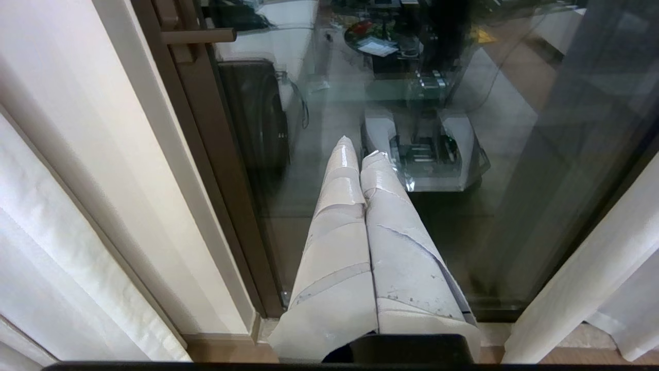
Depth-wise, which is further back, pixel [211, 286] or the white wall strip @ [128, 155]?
Pixel [211, 286] is the more distant one.
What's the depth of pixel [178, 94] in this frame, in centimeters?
About 62.6 centimeters from the camera.
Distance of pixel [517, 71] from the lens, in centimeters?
I'd estimate 60.2 centimeters.
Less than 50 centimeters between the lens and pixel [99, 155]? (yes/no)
no
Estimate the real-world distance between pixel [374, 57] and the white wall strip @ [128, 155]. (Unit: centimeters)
Around 49.1 centimeters, point to point.
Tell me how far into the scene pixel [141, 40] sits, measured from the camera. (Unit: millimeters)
Its depth is about 547 millimeters.
